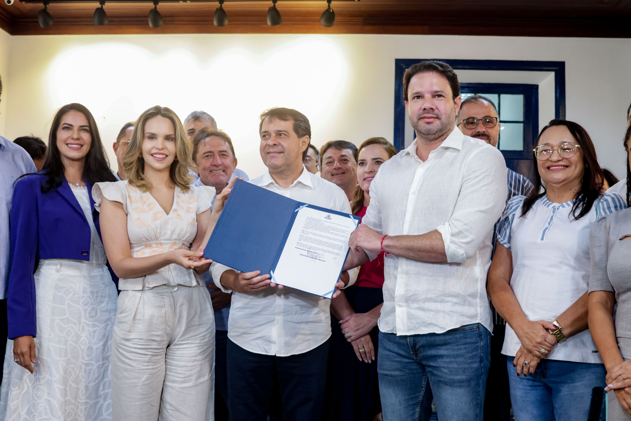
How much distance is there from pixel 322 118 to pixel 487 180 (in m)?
3.68

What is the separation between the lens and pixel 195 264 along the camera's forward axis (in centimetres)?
181

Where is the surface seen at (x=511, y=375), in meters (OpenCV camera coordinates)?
(0.75, 0.63, 1.80)

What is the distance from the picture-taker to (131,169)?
6.67 ft

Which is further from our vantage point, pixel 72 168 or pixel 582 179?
pixel 72 168

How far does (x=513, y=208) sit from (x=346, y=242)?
29.0 inches

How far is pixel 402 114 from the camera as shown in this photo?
17.0ft

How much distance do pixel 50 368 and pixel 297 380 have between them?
3.47 feet

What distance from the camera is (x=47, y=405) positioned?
6.50ft

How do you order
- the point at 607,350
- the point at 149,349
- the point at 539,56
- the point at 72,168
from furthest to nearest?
the point at 539,56 > the point at 72,168 > the point at 149,349 > the point at 607,350

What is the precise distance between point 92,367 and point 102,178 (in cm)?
87

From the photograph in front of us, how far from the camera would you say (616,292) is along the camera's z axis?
1.61 m

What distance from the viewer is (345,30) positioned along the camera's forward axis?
523 cm

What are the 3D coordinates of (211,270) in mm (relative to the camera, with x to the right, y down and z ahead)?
(-492, 286, 2227)

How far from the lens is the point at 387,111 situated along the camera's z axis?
520cm

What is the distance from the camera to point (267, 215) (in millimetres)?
1978

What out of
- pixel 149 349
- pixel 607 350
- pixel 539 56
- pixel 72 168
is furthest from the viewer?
pixel 539 56

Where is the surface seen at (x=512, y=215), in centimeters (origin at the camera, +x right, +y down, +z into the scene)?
(83, 2, 198)

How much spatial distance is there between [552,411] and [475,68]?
4199 millimetres

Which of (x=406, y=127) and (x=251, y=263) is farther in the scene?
(x=406, y=127)

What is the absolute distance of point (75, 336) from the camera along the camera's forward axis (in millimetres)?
2039

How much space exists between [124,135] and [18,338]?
193cm
